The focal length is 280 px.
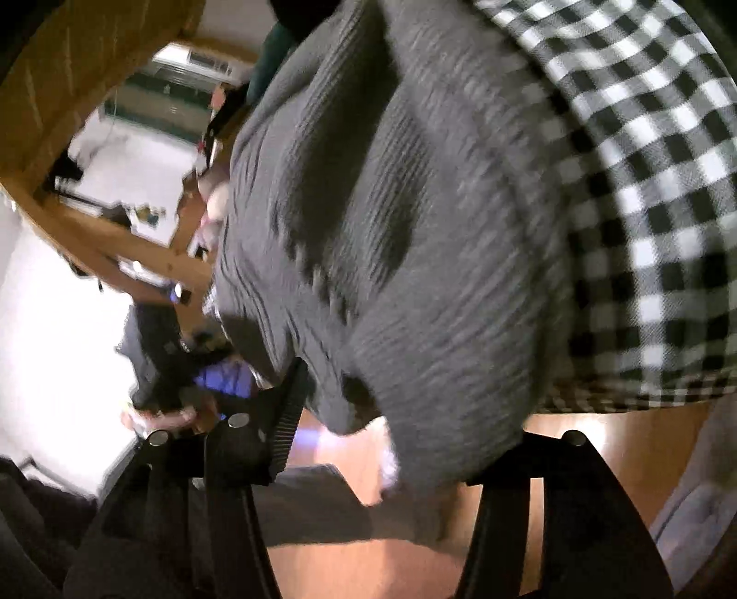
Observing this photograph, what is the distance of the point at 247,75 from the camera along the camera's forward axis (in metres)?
1.052

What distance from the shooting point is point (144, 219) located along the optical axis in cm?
71.4

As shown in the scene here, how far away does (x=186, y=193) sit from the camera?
1461 millimetres

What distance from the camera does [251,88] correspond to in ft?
2.720

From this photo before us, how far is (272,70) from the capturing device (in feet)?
2.494

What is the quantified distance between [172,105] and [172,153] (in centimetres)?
44.0

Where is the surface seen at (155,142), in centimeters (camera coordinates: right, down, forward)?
(-179.6, -132.1, 160.9)

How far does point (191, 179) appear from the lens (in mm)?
1477

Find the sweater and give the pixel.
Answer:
[414, 230]

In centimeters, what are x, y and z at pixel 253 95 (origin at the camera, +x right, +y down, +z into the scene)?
(-45.4, -80.2, 84.0)

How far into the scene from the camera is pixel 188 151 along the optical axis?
5.802ft

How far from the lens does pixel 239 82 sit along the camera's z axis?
1106 millimetres
